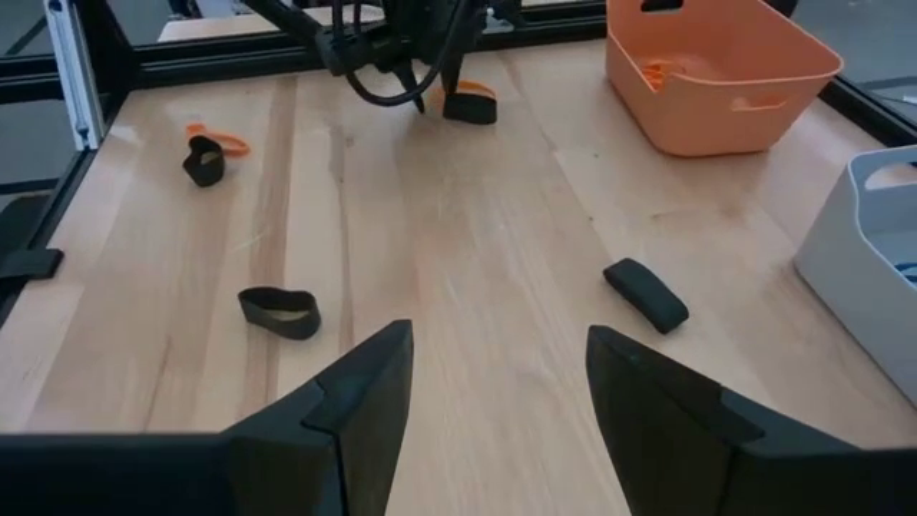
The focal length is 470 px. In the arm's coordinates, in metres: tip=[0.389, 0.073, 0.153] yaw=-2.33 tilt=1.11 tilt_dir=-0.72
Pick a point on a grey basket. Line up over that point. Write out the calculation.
Grey basket: pixel (861, 238)
Where the gripper would land: below the image
Offset right in the image ≈ 0.214 m
Offset up in the image ≈ 0.133 m
Image right, in the arm's axes = (cos(yaw), sin(yaw)) = (cos(-2.33), sin(-2.33)) = (-0.688, -0.725)
Image up, in the arm's axes = (-sin(yaw), cos(yaw)) = (0.725, -0.688)
Move = offset right · image right + offset up · image up = 0.214 · (-0.688, -0.725) + 0.133 · (0.725, -0.688) = (-0.051, -0.247) m
New position = tip + move = (0.389, 0.073) + (-0.051, -0.247) = (0.338, -0.174) m
Length of the move = √((-0.051)² + (-0.247)²) = 0.252 m
Lined up to begin with (within 0.02 m)? 0.252 ≥ 0.02, so no
